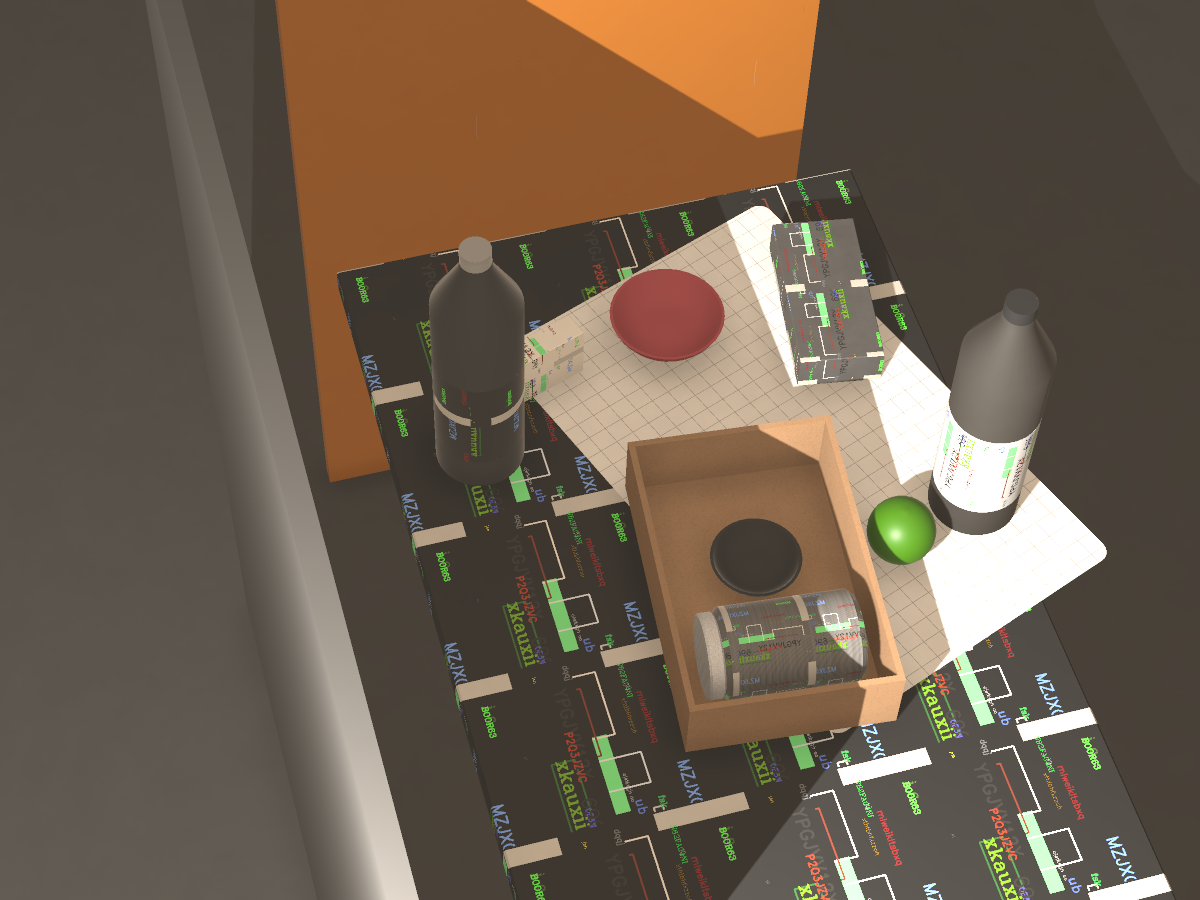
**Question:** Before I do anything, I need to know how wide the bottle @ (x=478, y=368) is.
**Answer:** 0.09 metres.

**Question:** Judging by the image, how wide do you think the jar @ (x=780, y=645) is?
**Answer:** 0.08 metres.

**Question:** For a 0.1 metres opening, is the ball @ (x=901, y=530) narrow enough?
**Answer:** Yep.

